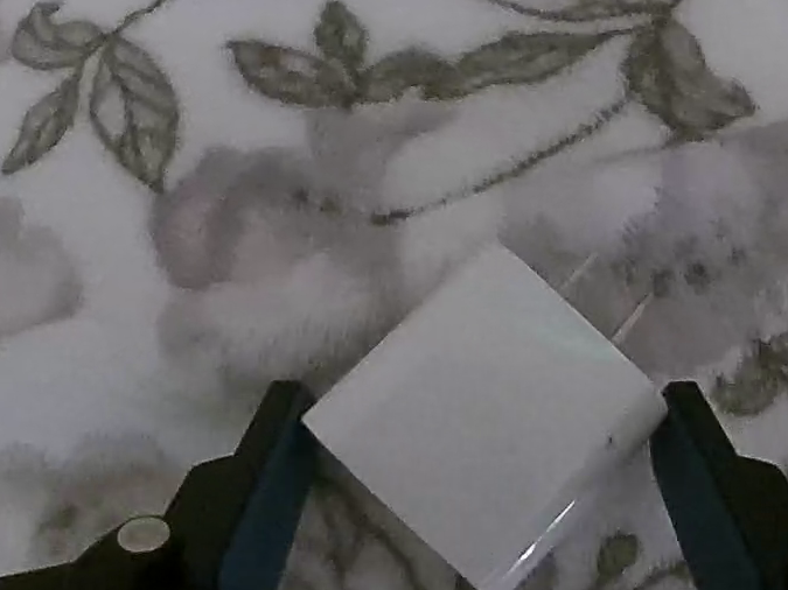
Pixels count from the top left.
Q: Not the length, the width: how wide is the white charger?
A: 38 mm.
